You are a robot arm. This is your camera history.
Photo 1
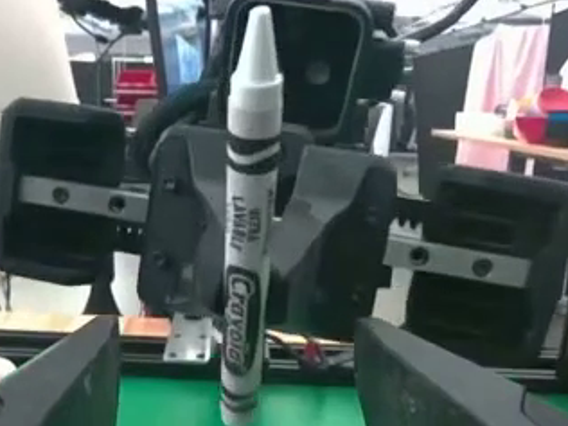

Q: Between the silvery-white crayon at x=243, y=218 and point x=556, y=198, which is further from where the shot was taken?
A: point x=556, y=198
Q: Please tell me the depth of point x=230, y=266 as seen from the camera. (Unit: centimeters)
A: 11.7
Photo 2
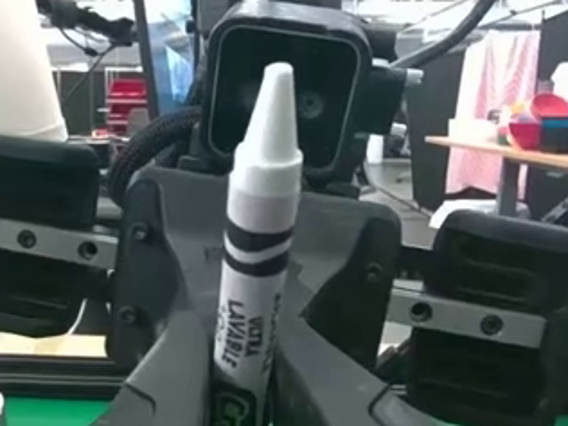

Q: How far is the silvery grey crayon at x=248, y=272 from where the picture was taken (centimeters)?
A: 7.9
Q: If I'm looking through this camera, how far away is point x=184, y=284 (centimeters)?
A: 12.7
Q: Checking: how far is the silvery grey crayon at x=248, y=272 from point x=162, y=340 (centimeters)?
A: 2.2
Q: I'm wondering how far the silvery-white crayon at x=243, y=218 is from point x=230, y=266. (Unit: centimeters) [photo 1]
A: 1.1
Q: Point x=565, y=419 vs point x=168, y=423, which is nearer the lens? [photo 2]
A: point x=168, y=423
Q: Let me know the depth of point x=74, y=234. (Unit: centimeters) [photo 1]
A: 19.9
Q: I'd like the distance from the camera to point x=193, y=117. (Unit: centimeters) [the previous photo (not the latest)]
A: 22.7
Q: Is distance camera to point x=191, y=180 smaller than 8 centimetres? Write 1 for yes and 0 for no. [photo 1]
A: 0
